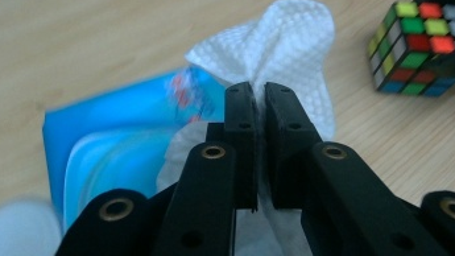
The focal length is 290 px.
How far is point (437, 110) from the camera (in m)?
0.25
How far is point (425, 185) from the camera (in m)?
0.21
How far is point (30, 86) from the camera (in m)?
0.27
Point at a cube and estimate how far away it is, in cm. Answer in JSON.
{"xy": [425, 29], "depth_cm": 22.2}
